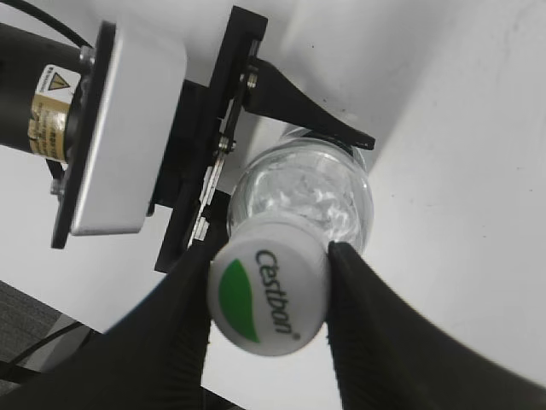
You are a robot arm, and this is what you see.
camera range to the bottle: 14.9 centimeters
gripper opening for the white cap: 2.9 centimeters
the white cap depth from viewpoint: 9.8 centimeters
